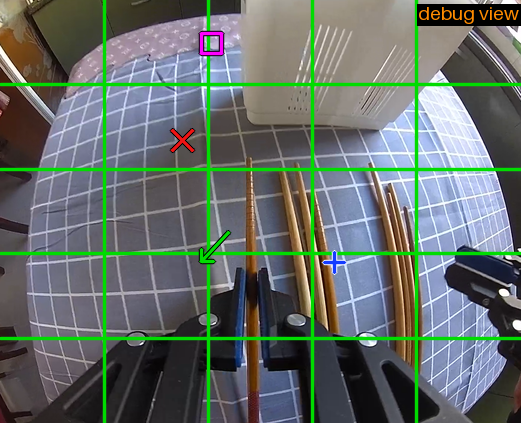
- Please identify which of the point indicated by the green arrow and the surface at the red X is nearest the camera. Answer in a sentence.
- From the camera's viewpoint, the closer of the point indicated by the green arrow and the surface at the red X is the point indicated by the green arrow.
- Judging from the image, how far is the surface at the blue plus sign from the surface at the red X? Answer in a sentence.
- As the crow flies, the surface at the blue plus sign to the surface at the red X is 145 mm.
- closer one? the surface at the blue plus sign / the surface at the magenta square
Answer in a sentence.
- Looking at the surface at the blue plus sign and the surface at the magenta square, the camera sits closer to the surface at the blue plus sign.
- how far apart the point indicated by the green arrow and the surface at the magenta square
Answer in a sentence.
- From the point indicated by the green arrow to the surface at the magenta square it is 238 mm.
